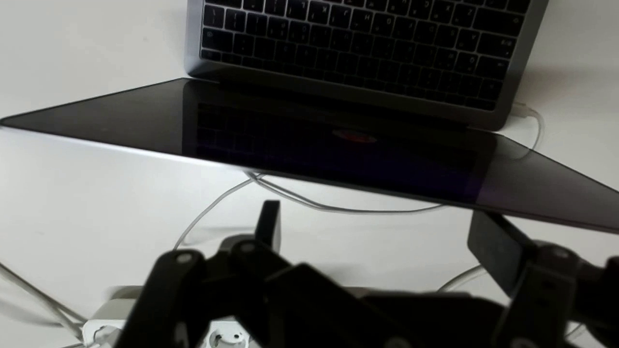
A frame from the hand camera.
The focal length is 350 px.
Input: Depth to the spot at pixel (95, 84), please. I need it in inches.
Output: Roughly 13.4 in.
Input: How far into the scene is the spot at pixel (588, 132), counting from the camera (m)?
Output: The camera is 0.344 m from the spot at pixel (588, 132).
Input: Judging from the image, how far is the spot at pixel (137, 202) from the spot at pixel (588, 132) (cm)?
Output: The distance is about 45.9 cm.
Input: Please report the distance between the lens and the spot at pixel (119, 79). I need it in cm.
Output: Depth: 33.7 cm.
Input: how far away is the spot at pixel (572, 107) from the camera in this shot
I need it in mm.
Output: Around 336 mm.
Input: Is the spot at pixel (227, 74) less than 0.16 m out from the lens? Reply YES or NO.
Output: NO.
